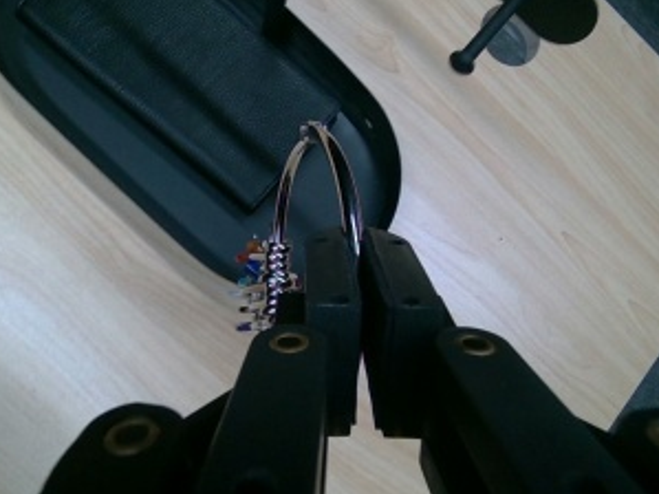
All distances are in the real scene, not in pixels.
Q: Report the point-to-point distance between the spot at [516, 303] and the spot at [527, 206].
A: 7.3 cm.
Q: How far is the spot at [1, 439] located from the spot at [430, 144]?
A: 33.7 cm.
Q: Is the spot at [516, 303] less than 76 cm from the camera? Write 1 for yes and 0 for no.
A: 1
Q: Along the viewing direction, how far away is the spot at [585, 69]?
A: 38.1 cm.
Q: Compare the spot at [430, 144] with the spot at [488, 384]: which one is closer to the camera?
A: The spot at [488, 384].
